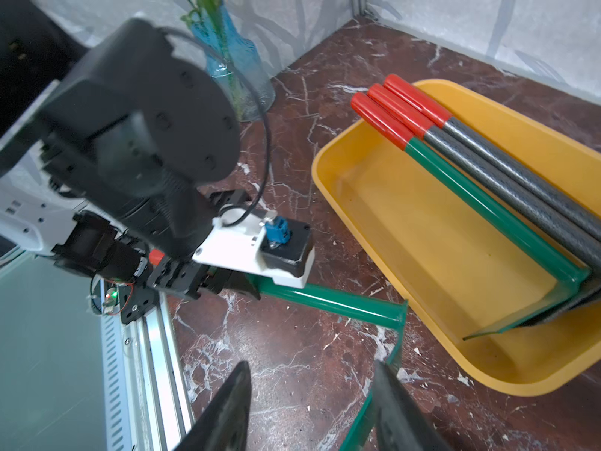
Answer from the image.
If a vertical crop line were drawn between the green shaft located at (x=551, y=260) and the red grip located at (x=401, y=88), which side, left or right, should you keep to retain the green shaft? right
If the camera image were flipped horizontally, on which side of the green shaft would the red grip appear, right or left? right
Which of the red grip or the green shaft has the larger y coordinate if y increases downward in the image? the green shaft
